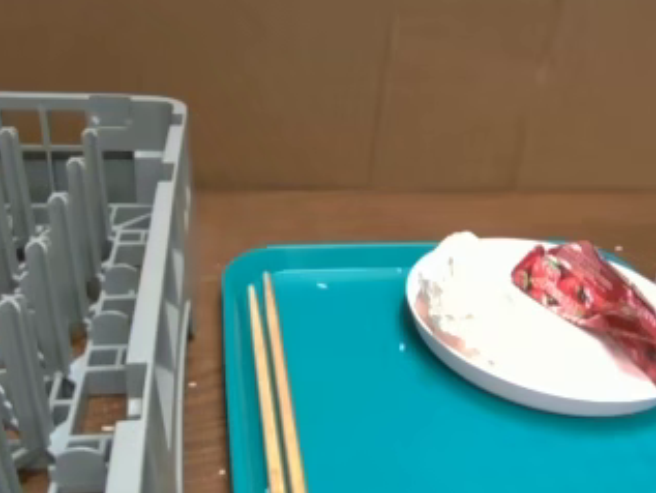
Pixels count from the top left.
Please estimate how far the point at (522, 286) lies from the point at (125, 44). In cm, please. approx. 36.5 cm
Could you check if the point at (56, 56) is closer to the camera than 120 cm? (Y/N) Y
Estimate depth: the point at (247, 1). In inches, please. approx. 21.6 in
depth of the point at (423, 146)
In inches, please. approx. 24.8 in
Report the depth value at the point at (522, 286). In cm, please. approx. 46.8 cm
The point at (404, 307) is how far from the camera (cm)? approx. 45.8 cm
